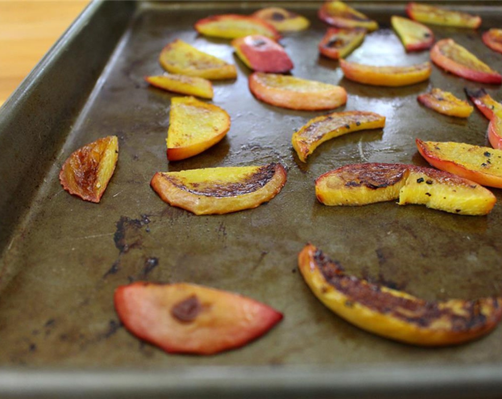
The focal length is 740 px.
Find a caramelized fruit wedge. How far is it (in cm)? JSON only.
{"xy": [402, 188], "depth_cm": 30.6}
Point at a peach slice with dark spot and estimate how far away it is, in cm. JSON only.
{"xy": [192, 316], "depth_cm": 25.1}
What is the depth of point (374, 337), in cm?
25.2
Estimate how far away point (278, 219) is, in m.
0.300
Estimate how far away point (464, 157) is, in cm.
32.5
